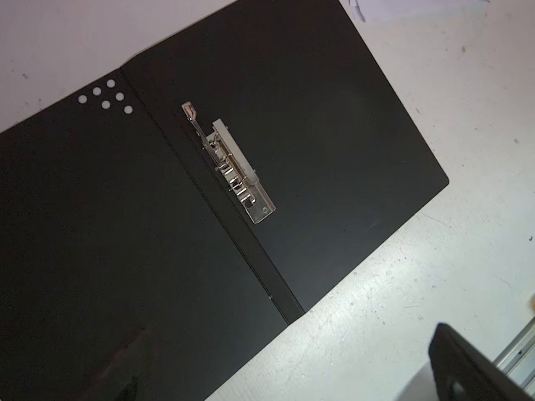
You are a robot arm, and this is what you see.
### Does a forward move of 40 centimetres take the gripper's fingertips past the silver metal clip bar? (yes/no)
yes

### In the camera image, which side of the hand is the silver metal clip bar on: right or left?
left

